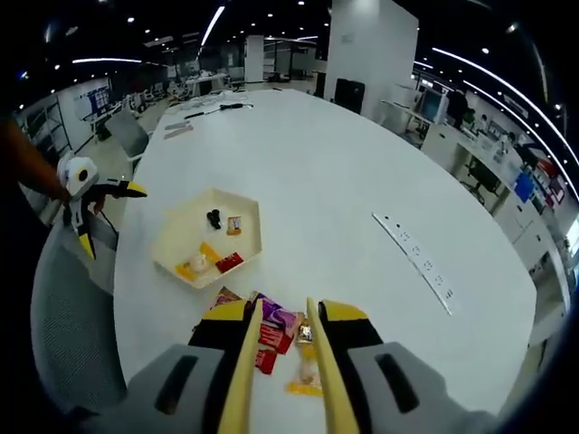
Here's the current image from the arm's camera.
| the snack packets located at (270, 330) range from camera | 224 millimeters. |
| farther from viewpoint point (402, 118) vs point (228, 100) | Point (402, 118). |
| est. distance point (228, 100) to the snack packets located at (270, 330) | 1408 millimeters. |
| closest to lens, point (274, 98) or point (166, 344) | Point (166, 344). |
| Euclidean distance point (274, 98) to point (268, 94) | 184 millimeters. |
